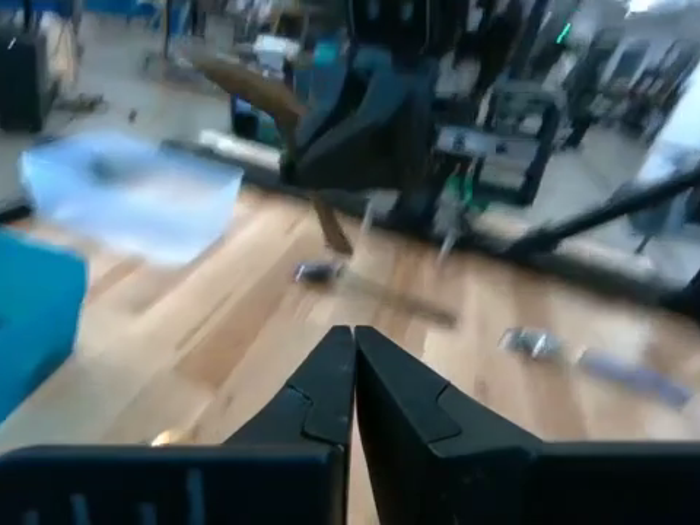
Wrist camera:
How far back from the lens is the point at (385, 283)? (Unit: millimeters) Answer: 512mm
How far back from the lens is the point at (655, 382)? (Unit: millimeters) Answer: 465mm
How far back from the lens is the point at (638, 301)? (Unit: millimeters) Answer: 621mm
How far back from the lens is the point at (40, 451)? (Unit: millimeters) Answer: 33mm
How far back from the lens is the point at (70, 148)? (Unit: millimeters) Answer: 479mm
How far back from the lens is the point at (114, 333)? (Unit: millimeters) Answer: 342mm
